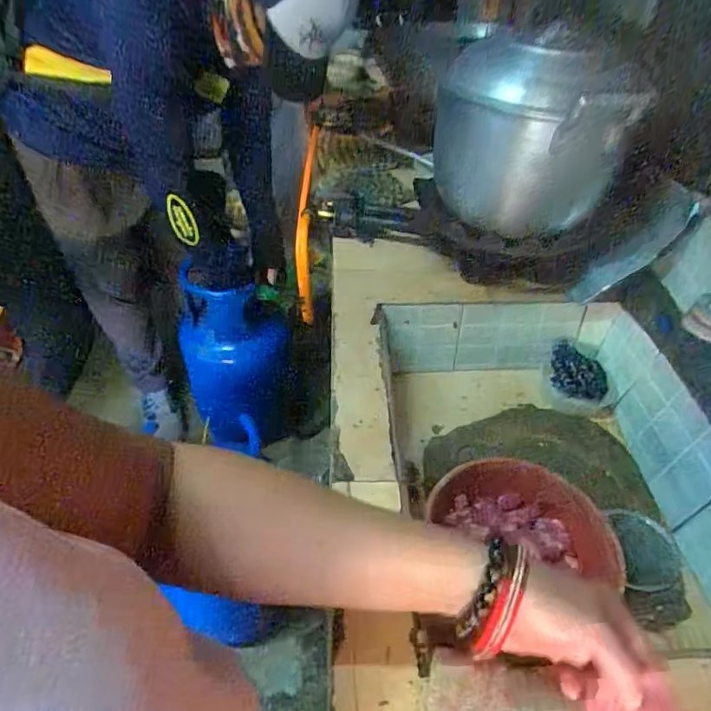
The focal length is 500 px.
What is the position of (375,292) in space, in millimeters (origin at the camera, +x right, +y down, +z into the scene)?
(30, -98, 776)

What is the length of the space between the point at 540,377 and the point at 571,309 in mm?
119

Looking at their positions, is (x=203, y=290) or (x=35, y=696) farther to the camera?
(x=203, y=290)

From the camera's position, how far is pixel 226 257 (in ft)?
4.183

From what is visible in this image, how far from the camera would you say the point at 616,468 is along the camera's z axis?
724 millimetres

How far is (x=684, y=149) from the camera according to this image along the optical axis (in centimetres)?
62.9

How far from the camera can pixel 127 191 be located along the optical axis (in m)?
1.078

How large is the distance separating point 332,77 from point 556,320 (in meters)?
1.081

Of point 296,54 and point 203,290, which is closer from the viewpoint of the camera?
point 296,54

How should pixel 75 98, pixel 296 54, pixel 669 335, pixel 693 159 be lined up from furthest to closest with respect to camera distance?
pixel 75 98 → pixel 296 54 → pixel 669 335 → pixel 693 159

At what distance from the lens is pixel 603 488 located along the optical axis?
2.311 feet

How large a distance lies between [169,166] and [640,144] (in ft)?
3.561

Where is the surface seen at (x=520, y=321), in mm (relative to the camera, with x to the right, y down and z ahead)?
(266, -55, 805)

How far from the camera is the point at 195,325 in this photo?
1226 mm

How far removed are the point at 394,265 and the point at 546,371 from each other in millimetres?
302

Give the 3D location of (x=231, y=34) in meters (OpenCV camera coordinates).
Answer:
(-0.216, -0.558, 0.868)

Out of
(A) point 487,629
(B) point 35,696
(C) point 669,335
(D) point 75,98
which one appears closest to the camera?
(B) point 35,696

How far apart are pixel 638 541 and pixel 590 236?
424mm

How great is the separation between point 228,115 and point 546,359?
96.3 cm

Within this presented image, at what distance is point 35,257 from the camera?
1.152m

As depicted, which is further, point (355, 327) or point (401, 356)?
point (401, 356)

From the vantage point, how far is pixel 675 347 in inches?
27.27

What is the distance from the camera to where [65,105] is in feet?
3.282
